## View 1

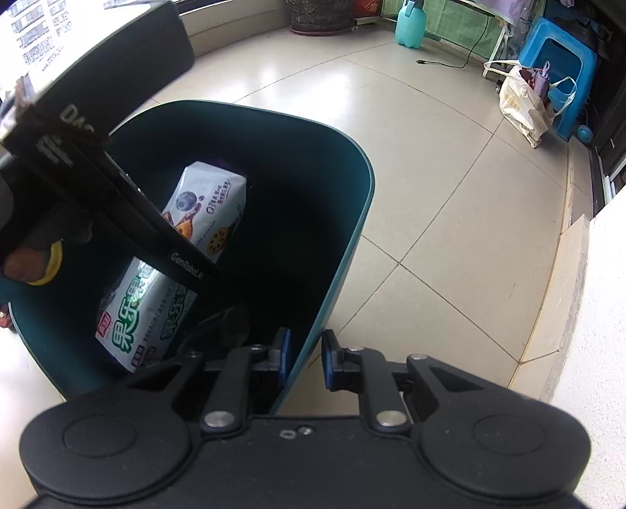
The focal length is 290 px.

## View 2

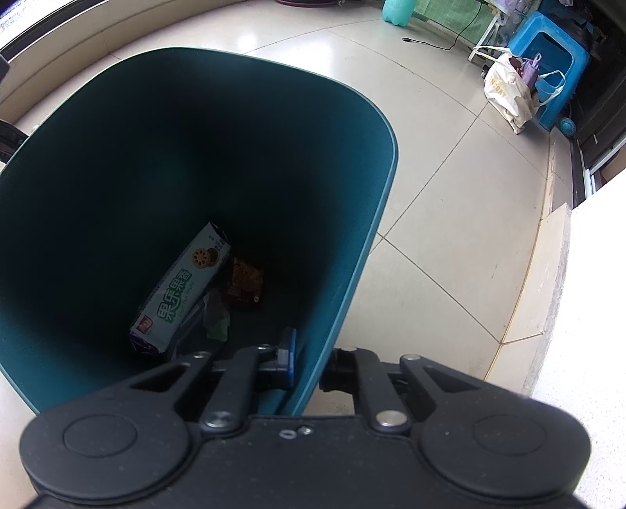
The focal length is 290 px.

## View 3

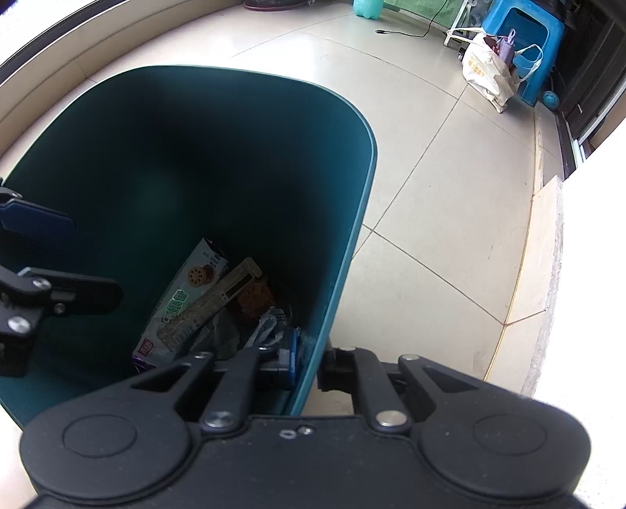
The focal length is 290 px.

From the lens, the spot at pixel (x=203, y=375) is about 0.08 metres away.
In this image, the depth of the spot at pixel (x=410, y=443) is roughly 0.05 metres.
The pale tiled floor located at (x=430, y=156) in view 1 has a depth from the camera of 0.58 metres.
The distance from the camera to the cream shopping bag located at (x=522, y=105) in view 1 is 0.60 metres.
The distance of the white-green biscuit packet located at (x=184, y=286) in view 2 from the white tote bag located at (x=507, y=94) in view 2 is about 0.99 metres.
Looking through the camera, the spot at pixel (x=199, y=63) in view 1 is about 0.80 metres away.
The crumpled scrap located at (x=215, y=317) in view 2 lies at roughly 0.33 metres from the camera.
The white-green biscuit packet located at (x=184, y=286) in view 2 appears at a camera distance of 0.31 metres.
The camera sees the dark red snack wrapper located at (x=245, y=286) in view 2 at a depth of 0.35 metres.
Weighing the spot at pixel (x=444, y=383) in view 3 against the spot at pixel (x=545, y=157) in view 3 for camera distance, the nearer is the spot at pixel (x=444, y=383) in view 3.
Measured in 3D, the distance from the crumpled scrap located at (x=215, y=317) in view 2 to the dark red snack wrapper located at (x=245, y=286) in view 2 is 0.05 metres.
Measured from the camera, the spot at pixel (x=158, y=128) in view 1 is 0.19 metres away.
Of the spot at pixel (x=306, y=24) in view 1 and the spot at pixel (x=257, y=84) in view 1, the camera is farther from the spot at pixel (x=306, y=24) in view 1.
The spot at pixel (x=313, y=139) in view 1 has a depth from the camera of 0.17 metres.
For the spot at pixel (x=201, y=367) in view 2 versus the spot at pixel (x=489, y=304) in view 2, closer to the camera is the spot at pixel (x=201, y=367) in view 2.
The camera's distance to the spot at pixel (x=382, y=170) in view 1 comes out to 0.54 metres.
